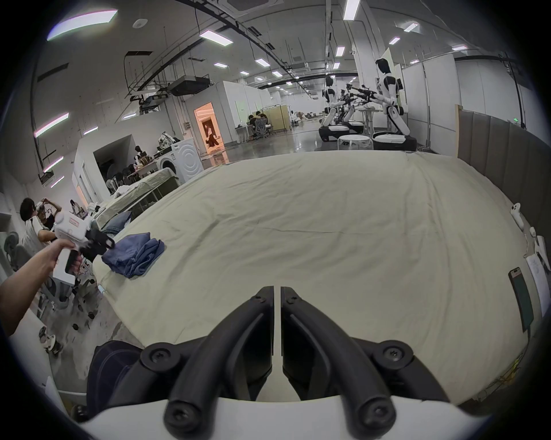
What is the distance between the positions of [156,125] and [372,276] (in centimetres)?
850.3

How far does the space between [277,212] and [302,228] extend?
10.5 centimetres

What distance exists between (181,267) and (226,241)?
0.425ft

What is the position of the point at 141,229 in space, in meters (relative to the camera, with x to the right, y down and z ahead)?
(-0.607, 0.042, 0.580)

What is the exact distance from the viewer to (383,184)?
1.519 feet

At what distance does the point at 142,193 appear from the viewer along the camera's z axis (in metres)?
1.377

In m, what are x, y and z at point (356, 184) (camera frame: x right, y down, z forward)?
(0.269, -0.118, 0.493)

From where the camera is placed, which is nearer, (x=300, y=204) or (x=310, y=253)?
(x=310, y=253)

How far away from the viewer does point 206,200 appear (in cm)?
64.0

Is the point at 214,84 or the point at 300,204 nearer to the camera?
the point at 300,204

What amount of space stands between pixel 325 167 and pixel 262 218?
41.7cm

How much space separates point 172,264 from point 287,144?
177.30 inches

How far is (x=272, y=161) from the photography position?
36.87 inches

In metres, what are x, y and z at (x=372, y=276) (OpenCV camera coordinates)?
(0.160, 0.093, 0.228)

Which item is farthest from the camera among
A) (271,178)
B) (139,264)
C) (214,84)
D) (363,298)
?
(214,84)

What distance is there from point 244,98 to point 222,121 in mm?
1832

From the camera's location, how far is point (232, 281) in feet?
0.931

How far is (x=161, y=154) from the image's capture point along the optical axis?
218.8 cm

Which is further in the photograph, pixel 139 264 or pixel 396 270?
pixel 139 264

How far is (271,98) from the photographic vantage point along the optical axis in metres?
6.615

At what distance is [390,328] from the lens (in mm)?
153

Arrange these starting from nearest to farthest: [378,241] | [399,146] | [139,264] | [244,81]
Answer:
1. [378,241]
2. [139,264]
3. [399,146]
4. [244,81]

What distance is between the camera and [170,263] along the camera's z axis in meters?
0.353
